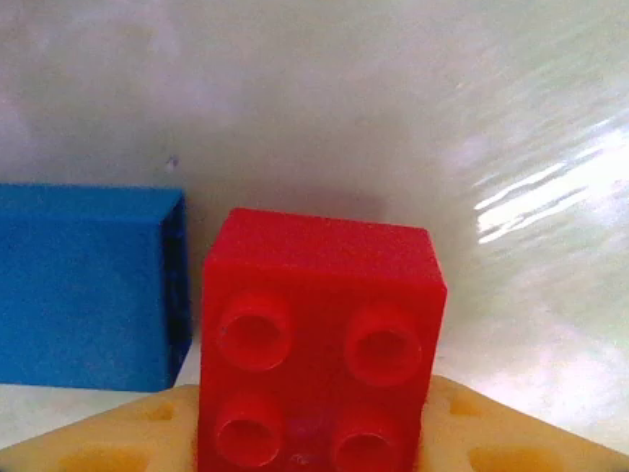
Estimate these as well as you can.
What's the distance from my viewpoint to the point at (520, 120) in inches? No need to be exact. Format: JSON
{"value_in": 4}

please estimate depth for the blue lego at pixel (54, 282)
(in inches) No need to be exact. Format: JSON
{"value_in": 3}

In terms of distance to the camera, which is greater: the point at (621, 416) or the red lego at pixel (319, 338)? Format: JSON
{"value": "point at (621, 416)"}

